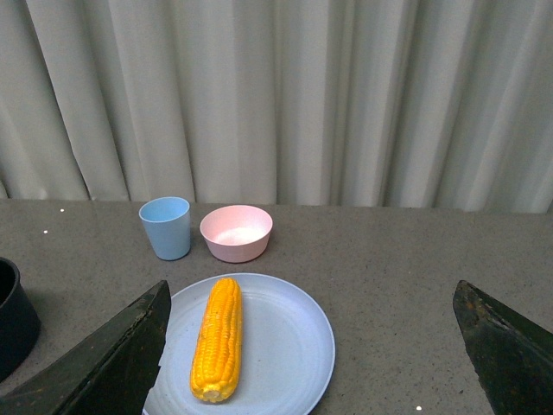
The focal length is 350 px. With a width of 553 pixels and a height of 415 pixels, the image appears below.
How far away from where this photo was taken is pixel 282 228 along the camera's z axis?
63.6cm

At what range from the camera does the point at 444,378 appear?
371 mm

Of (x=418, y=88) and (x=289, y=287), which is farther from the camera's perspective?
(x=418, y=88)

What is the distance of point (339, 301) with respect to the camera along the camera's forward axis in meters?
0.472

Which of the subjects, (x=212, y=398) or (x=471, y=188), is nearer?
(x=212, y=398)

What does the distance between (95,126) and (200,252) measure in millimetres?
312

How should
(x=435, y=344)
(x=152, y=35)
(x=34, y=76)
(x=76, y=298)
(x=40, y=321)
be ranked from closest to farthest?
(x=435, y=344) → (x=40, y=321) → (x=76, y=298) → (x=152, y=35) → (x=34, y=76)

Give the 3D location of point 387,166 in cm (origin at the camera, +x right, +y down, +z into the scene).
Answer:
(22.2, -9.1, 68.8)

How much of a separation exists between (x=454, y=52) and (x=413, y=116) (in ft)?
0.400

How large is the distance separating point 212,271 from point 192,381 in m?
0.211

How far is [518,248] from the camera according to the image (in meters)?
0.576

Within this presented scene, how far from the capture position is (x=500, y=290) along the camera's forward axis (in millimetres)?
489

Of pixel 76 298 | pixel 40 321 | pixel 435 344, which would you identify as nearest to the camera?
pixel 435 344

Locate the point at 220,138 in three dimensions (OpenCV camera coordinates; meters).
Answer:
(-0.105, -0.136, 0.643)

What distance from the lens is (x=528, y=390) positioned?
0.239ft

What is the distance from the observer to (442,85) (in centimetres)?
59.0

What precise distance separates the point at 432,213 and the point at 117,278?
0.579 metres

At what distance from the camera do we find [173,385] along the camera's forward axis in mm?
357

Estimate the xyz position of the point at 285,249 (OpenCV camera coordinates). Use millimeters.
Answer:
(15, 63, 578)

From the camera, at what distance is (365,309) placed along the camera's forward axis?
460 millimetres

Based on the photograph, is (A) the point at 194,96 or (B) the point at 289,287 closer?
(B) the point at 289,287

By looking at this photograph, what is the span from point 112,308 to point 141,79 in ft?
1.217

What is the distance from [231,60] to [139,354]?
1.846 ft
